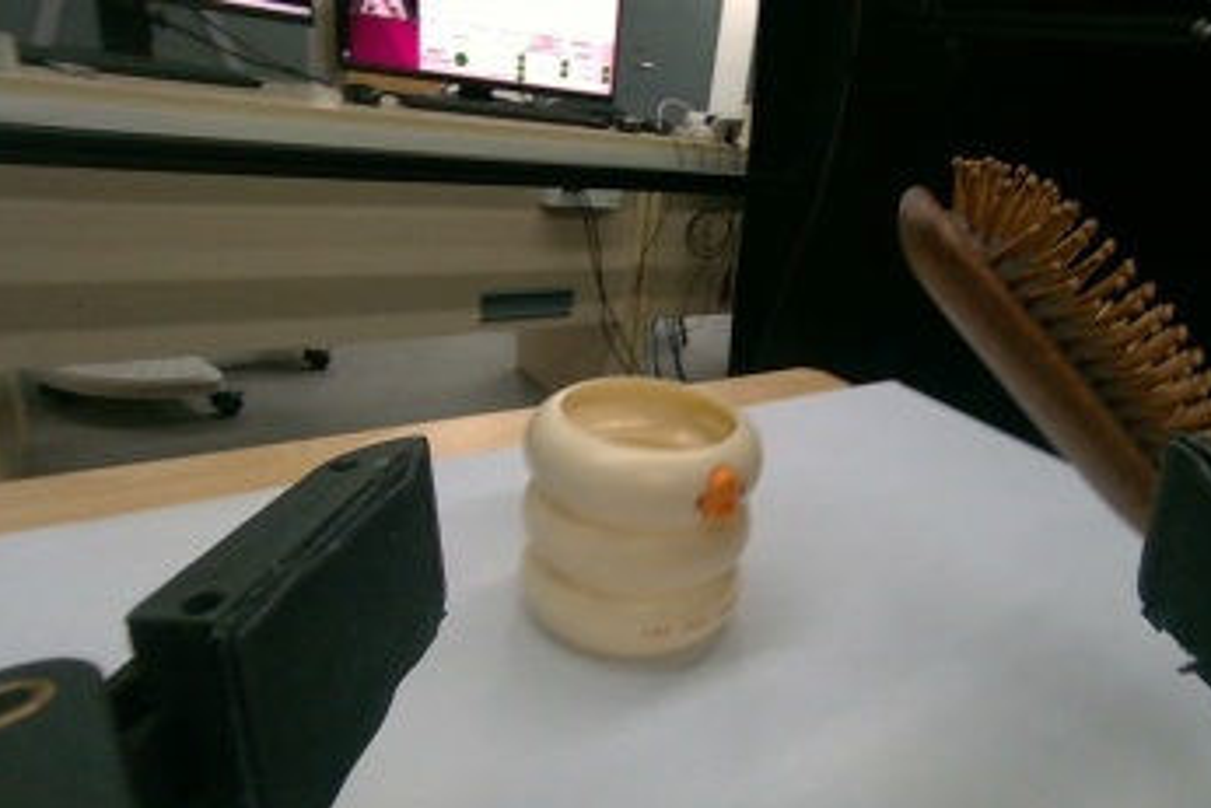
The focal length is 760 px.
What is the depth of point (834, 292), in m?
1.602
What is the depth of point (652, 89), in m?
4.725
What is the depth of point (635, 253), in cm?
173.2
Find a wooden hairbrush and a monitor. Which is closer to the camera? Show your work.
Wooden hairbrush: at (1076, 337), depth: about 19.8 cm
Monitor: at (533, 47), depth: about 171.4 cm
Compare the depths: 19.8 < 171.4
Answer: wooden hairbrush
